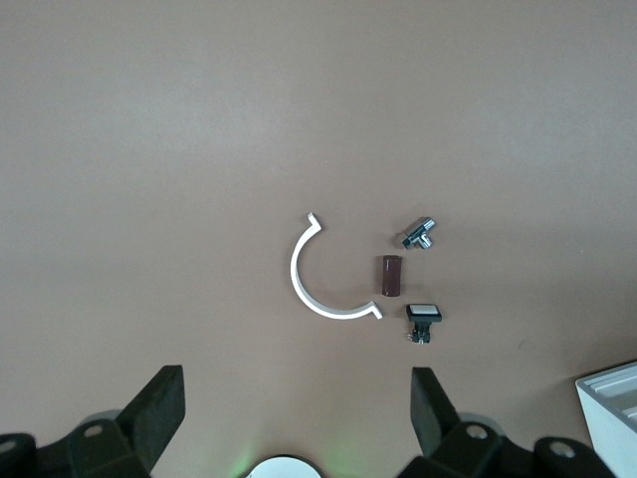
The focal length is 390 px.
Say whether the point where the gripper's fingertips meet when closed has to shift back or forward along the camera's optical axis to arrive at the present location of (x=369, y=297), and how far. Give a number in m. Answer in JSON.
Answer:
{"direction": "forward", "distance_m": 0.467}

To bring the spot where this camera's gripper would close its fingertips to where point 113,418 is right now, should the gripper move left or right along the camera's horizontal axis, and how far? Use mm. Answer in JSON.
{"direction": "left", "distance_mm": 52}

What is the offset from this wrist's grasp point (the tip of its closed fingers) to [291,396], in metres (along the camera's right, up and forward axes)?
(-0.043, -0.206, 0.507)

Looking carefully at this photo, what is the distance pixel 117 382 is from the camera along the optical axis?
678 mm

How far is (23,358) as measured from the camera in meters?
0.67

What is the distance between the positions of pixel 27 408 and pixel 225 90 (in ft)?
2.19

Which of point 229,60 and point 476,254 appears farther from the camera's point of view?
point 476,254

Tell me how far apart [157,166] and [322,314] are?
1.143 ft

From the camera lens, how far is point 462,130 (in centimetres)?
57.5

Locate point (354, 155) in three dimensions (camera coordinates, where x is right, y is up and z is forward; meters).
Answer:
(0.050, 0.133, 0.588)

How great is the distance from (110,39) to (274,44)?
9.57 inches

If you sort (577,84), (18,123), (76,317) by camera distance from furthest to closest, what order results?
(76,317)
(18,123)
(577,84)

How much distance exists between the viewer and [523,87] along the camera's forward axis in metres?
0.56

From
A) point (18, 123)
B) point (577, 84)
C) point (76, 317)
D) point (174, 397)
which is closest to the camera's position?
point (174, 397)

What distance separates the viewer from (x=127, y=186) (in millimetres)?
608

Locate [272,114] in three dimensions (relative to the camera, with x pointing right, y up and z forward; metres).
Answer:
(-0.074, 0.194, 0.580)

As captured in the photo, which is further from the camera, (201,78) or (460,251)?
(460,251)

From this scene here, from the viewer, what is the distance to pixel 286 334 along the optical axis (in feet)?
2.13

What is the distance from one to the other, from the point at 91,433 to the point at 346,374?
59.1 centimetres

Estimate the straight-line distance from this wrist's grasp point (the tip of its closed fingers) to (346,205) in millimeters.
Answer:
458

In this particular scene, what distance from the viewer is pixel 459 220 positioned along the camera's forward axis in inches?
23.68

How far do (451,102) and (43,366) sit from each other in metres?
0.81

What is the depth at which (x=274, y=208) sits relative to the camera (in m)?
0.61

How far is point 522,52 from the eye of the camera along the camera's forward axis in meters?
0.55

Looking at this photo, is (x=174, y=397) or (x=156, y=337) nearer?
(x=174, y=397)

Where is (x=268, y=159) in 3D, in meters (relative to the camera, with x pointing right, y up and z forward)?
(-0.082, 0.128, 0.593)

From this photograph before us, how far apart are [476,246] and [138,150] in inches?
21.63
